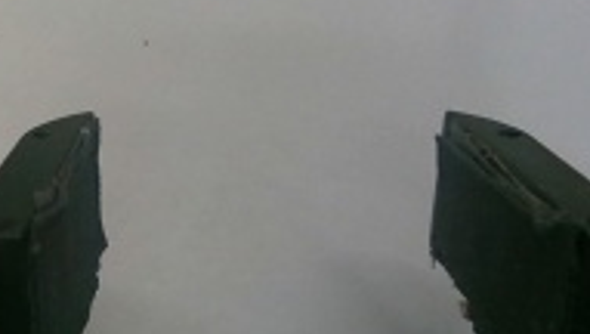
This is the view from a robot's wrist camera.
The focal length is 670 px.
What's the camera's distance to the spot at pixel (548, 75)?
0.156 m.
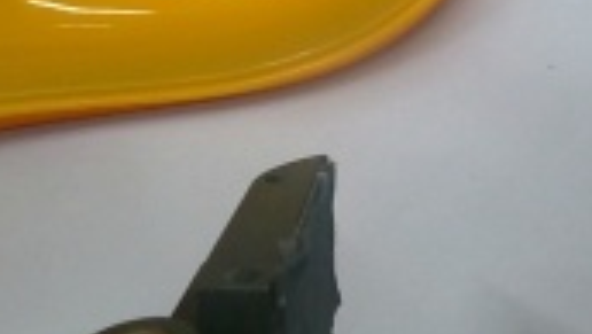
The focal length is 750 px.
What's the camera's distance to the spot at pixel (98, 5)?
0.178 m.
